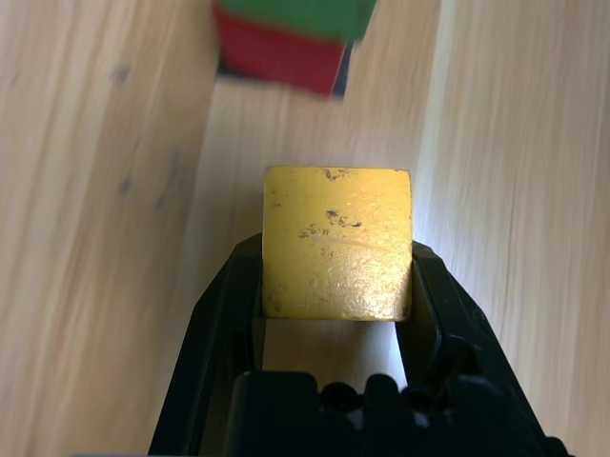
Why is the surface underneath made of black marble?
It isn't black marble; the surface is light-coloured wood.
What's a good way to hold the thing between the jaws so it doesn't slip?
Squarely, by two opposite sides
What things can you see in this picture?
Yellow block, red and green blocks, black gripper, wooden surface
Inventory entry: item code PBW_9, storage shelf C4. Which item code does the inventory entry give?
The inventory entry gives the item code PBW_9.
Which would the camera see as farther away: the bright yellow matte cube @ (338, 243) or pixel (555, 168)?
Pixel (555, 168).
